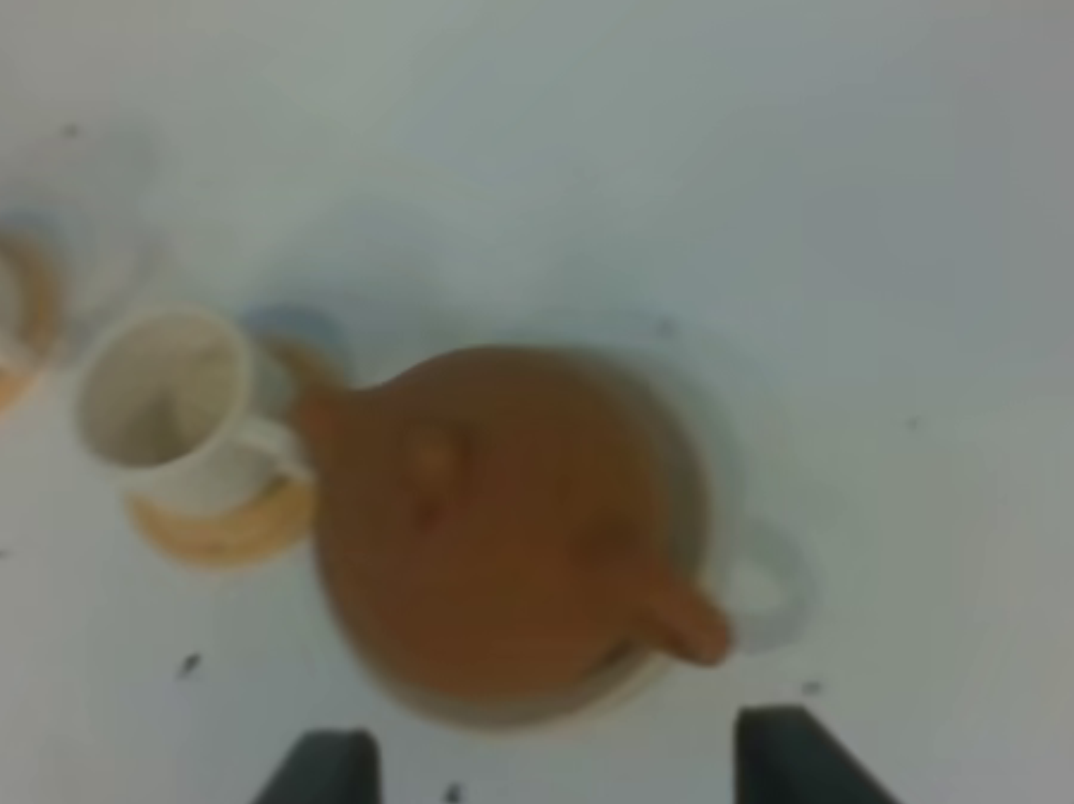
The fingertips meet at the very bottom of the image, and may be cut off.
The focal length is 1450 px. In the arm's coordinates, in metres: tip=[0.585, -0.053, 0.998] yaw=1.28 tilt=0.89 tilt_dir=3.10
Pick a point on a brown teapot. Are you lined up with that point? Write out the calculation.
Brown teapot: pixel (492, 521)
Going straight down, the gripper lands: below the picture
Error right in the picture ≈ -0.051 m
Error up in the picture ≈ 0.096 m
Picture right, in the arm's axes = (cos(yaw), sin(yaw)) = (cos(1.28), sin(1.28)) = (0.287, 0.958)
Picture up, in the arm's axes = (-sin(yaw), cos(yaw)) = (-0.958, 0.287)
Move = error right × picture right + error up × picture up = -0.051 × (0.287, 0.958) + 0.096 × (-0.958, 0.287) = (-0.107, -0.021) m
New position = tip + move = (0.585, -0.053) + (-0.107, -0.021) = (0.478, -0.074) m
Distance to move = √((-0.107)² + (-0.021)²) = 0.109 m
Lined up (within 0.02 m)? 0.109 ≥ 0.02, so no
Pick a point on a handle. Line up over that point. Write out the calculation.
Handle: pixel (261, 433)
Going straight down, the gripper lands: below the picture
Error right in the picture ≈ -0.123 m
Error up in the picture ≈ 0.142 m
Picture right, in the arm's axes = (cos(yaw), sin(yaw)) = (cos(1.28), sin(1.28)) = (0.287, 0.958)
Picture up, in the arm's axes = (-sin(yaw), cos(yaw)) = (-0.958, 0.287)
Move = error right × picture right + error up × picture up = -0.123 × (0.287, 0.958) + 0.142 × (-0.958, 0.287) = (-0.171, -0.077) m
New position = tip + move = (0.585, -0.053) + (-0.171, -0.077) = (0.414, -0.130) m
Distance to move = √((-0.171)² + (-0.077)²) = 0.188 m
Lined up already (within 0.02 m)? 0.188 ≥ 0.02, so no
